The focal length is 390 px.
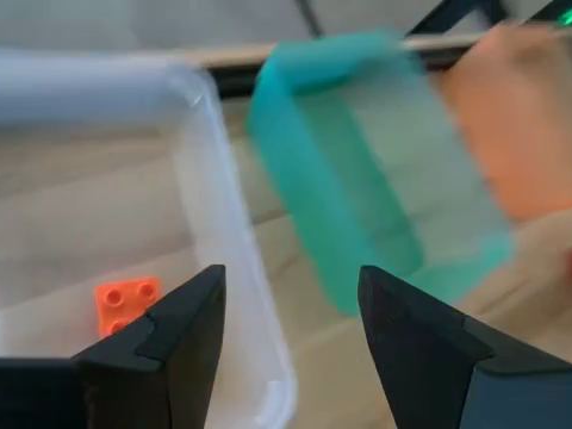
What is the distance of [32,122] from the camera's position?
0.208 meters

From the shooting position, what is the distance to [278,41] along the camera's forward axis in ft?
5.115

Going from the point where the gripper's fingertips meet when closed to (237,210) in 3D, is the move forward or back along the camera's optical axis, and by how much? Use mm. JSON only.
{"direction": "forward", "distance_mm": 80}

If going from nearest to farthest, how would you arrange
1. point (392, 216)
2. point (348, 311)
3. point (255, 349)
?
point (255, 349), point (348, 311), point (392, 216)

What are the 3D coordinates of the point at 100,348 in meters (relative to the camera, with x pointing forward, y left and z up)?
(0.060, 0.030, -0.022)

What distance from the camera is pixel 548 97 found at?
45.6cm

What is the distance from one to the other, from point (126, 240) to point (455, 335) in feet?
0.646

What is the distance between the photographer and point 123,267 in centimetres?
21.6

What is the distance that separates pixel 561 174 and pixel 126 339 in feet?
1.279

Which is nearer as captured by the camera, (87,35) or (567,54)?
(567,54)

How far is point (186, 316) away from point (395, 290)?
1.85 inches

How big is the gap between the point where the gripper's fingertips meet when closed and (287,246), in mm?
161

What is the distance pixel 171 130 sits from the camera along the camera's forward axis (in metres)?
0.245

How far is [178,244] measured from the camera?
23.5 centimetres

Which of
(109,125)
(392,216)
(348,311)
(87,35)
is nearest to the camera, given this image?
(109,125)

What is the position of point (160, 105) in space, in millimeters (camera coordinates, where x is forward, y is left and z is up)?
(228, 76, 66)

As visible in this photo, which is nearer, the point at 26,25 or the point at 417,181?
the point at 417,181

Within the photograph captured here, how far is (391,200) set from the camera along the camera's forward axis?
0.331 meters

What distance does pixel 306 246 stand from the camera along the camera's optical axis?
0.273 metres

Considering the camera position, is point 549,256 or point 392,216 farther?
point 549,256

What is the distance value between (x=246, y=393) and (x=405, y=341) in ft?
0.567

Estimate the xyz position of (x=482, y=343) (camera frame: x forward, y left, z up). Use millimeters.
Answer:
(66, -33, -22)

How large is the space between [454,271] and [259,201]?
151 mm

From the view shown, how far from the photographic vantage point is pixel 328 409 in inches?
9.69

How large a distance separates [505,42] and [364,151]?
0.606ft

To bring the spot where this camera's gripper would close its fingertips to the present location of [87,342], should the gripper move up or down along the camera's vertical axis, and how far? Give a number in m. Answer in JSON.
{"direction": "down", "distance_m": 0.047}

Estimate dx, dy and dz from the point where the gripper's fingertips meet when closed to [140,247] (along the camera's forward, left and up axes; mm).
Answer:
(114, 90, 1)
